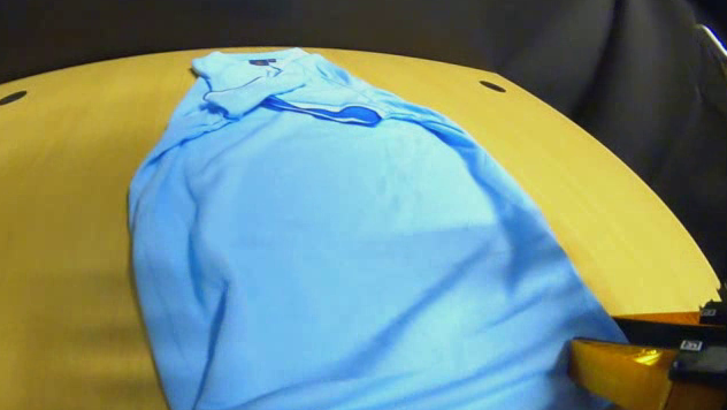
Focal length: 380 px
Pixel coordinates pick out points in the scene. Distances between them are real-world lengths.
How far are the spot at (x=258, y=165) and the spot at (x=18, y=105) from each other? about 16.0 inches
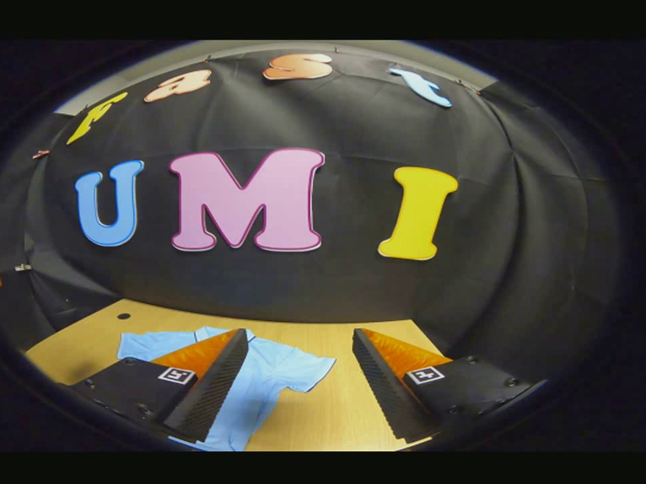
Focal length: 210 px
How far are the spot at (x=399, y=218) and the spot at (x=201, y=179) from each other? about 18.9 inches
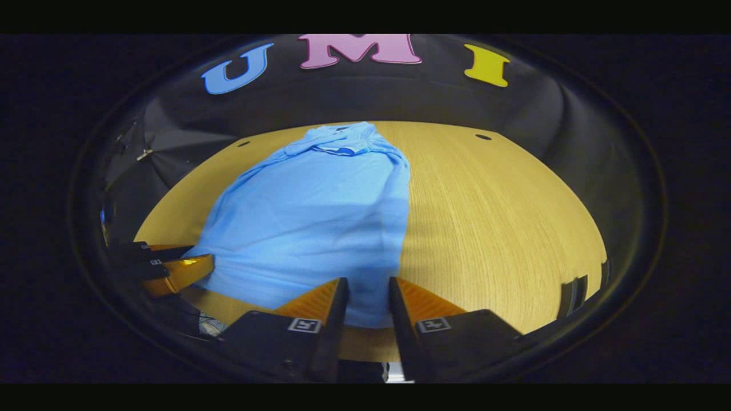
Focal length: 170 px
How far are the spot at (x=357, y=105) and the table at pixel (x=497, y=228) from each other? about 24.8 inches
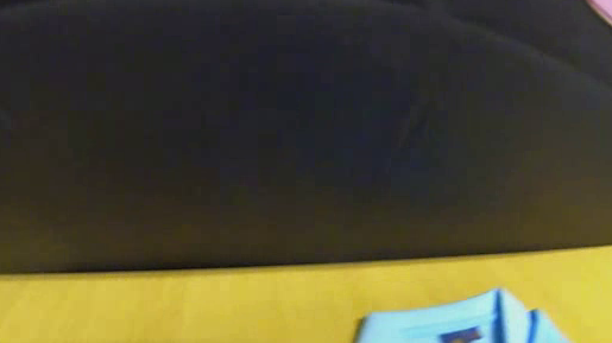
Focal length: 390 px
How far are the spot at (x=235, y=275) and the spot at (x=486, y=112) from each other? about 9.8 inches
